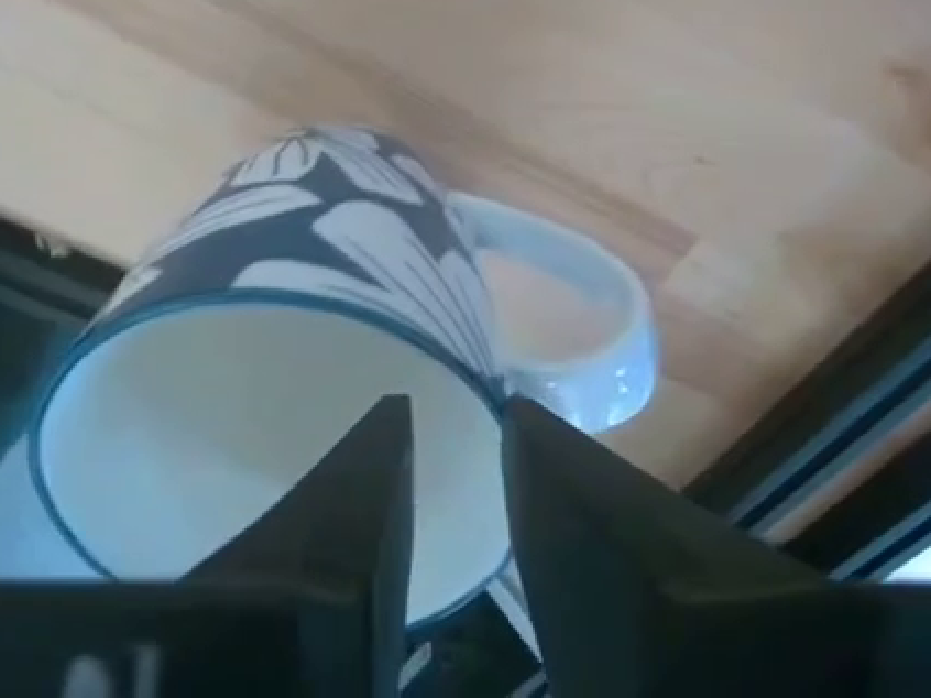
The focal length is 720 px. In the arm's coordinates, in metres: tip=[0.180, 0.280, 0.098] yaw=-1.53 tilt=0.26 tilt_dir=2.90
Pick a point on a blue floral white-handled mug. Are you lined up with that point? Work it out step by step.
Blue floral white-handled mug: at (302, 309)
Spot straight below the gripper: (469, 342)
Gap right in the picture ≈ -0.025 m
Gap up in the picture ≈ 0.016 m
Picture right, in the arm's axes = (cos(yaw), sin(yaw)) = (cos(-1.53), sin(-1.53)) = (0.041, -0.999)
Picture up, in the arm's axes = (-sin(yaw), cos(yaw)) = (0.999, 0.041)
Move = gap right * picture right + gap up * picture up = -0.025 * (0.041, -0.999) + 0.016 * (0.999, 0.041) = (0.015, 0.026) m
Target = tip + move = (0.180, 0.280) + (0.015, 0.026) = (0.195, 0.306) m
Distance to move = sqrt(0.015^2 + 0.026^2) = 0.030 m
Lined up (within 0.02 m)? 0.030 >= 0.02, so no
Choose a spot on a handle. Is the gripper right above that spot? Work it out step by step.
Handle: at (595, 386)
Spot straight below the gripper: (469, 342)
Gap right in the picture ≈ 0.023 m
Gap up in the picture ≈ -0.007 m
Picture right, in the arm's axes = (cos(yaw), sin(yaw)) = (cos(-1.53), sin(-1.53)) = (0.041, -0.999)
Picture up, in the arm's axes = (-sin(yaw), cos(yaw)) = (0.999, 0.041)
Move = gap right * picture right + gap up * picture up = 0.023 * (0.041, -0.999) + (-0.007) * (0.999, 0.041) = (-0.006, -0.023) m
Target = tip + move = (0.180, 0.280) + (-0.006, -0.023) = (0.174, 0.257) m
Distance to move = sqrt((-0.006)^2 + (-0.023)^2) = 0.024 m
Lined up (within 0.02 m)? 0.024 >= 0.02, so no
